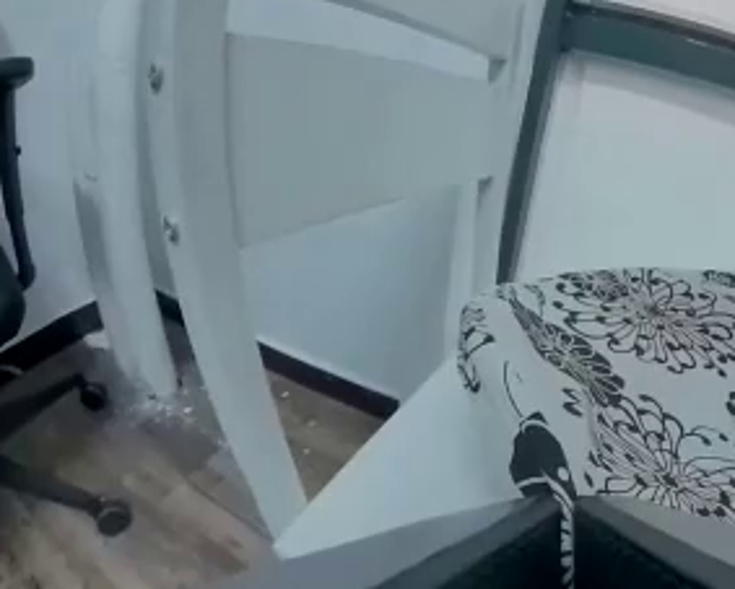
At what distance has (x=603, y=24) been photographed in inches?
22.79

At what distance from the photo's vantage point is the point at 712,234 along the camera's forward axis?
0.590m

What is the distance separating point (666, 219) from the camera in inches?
25.35

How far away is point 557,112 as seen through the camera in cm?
70.8

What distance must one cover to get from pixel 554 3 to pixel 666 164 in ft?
1.305

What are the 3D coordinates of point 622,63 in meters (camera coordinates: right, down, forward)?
(0.446, -0.473, 0.589)

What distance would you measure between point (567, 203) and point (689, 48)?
417 mm

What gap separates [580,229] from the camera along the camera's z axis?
2.535ft

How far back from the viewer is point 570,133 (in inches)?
27.82

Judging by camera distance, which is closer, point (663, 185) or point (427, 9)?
point (427, 9)

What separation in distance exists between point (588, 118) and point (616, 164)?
116 mm

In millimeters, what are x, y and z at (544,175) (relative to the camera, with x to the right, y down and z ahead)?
(363, -269, 776)

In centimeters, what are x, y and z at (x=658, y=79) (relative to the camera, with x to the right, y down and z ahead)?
(51.1, -44.1, 55.5)

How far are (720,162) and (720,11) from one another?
0.307m

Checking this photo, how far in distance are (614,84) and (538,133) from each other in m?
0.186

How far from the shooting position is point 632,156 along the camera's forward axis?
64.4cm

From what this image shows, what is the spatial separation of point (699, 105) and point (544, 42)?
0.336 meters

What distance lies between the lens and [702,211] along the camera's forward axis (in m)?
0.588

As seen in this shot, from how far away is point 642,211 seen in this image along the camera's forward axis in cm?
67.0
